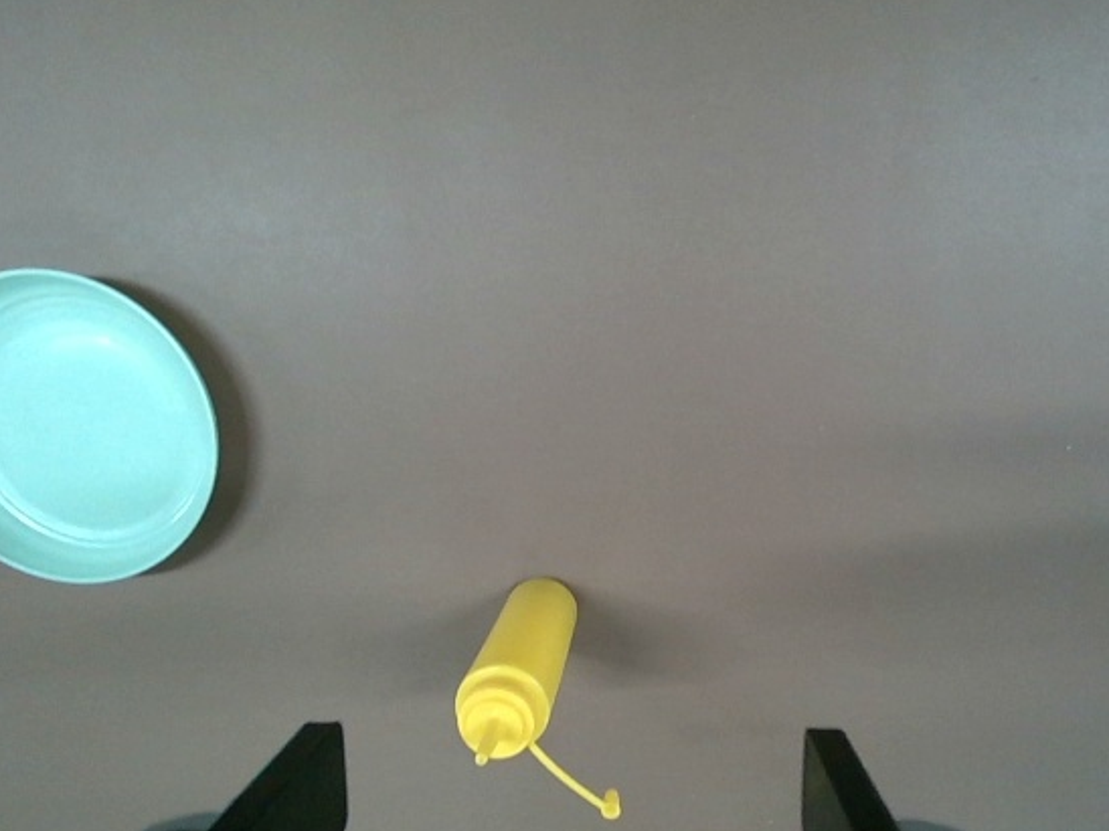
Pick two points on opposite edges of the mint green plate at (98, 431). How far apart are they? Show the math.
Physical size ≈ 19.1 cm
Opposite edges: (99, 284), (99, 581)
Size in pixels = 581 − 284 = 297 px
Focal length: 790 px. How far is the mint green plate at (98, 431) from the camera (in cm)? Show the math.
Depth = focal length × physical size / size in pixels = 790 × 19.1 / 297 = 50.8 cm
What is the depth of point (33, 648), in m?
0.543
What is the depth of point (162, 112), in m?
0.465
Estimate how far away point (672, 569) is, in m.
0.512
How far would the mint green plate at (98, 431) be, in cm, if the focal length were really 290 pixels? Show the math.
Depth = focal length × physical size / size in pixels = 290 × 19.1 / 297 = 18.6 cm
